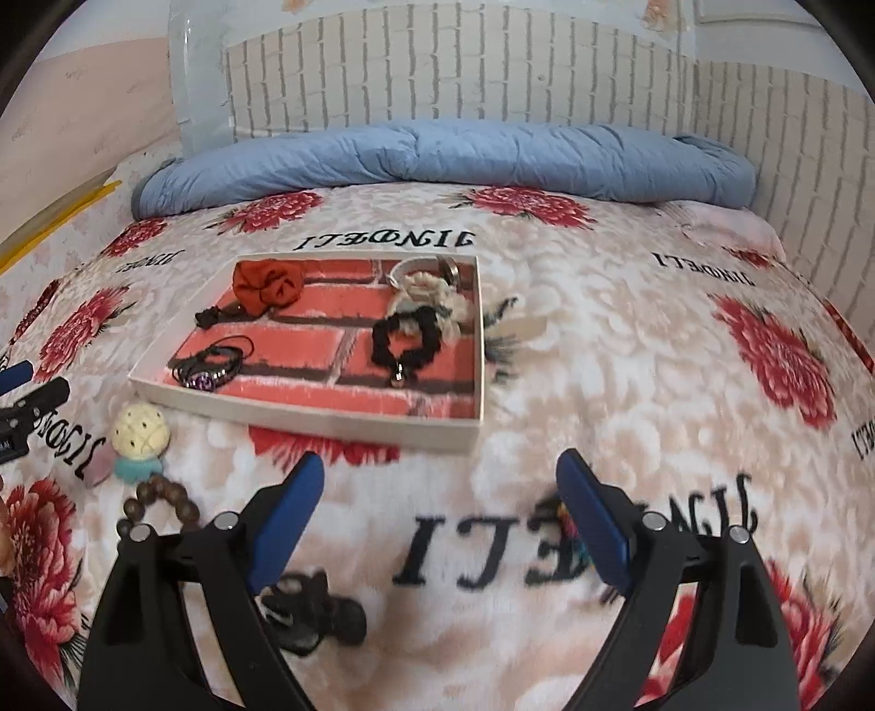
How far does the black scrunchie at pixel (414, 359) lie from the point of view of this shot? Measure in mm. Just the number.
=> 279
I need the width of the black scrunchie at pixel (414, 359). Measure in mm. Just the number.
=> 61
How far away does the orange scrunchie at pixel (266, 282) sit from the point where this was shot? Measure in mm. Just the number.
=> 319
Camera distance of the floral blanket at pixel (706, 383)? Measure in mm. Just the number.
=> 262
